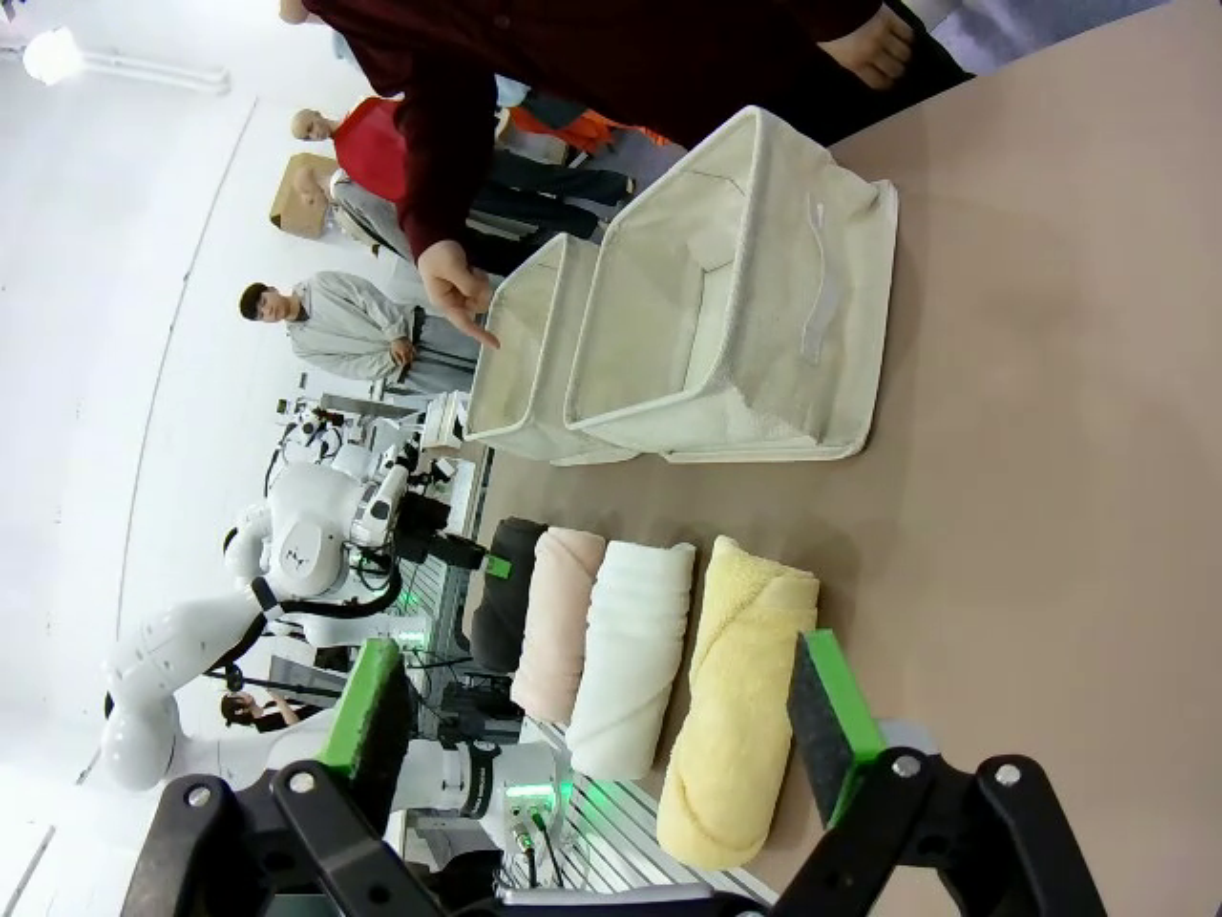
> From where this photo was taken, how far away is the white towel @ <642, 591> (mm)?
573 millimetres
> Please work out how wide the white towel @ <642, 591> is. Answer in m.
0.079 metres
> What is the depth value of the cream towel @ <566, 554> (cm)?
72.7 centimetres
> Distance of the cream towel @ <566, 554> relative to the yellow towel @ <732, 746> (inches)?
13.5 inches
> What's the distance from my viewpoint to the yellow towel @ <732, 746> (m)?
0.422 metres
